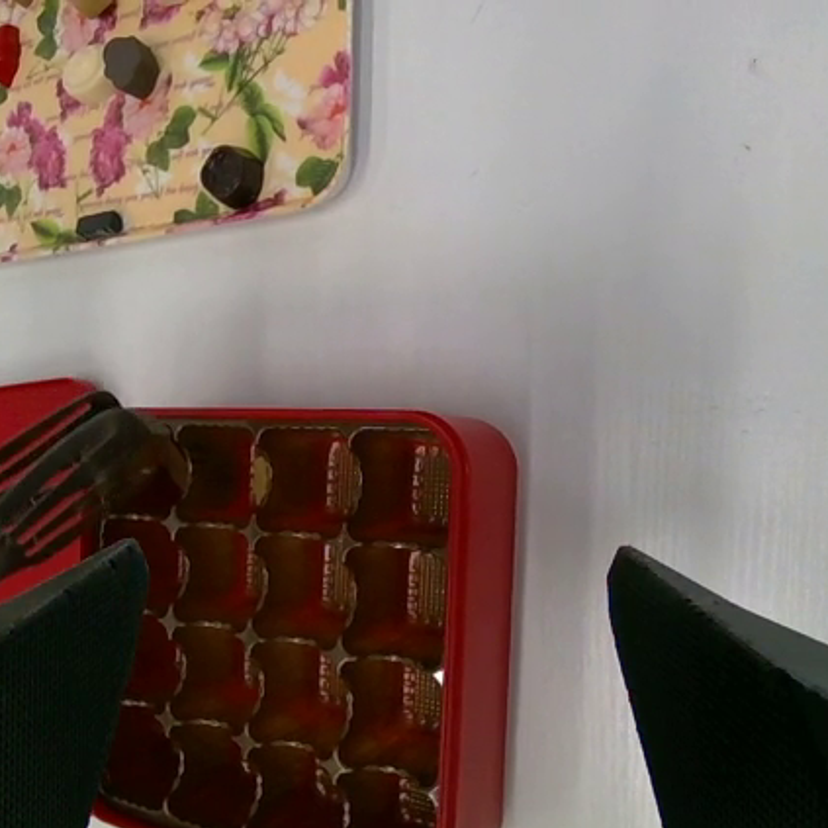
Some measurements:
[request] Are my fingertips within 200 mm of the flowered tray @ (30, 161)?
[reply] no
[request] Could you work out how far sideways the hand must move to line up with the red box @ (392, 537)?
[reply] right by 4 mm
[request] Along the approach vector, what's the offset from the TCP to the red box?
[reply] about 94 mm
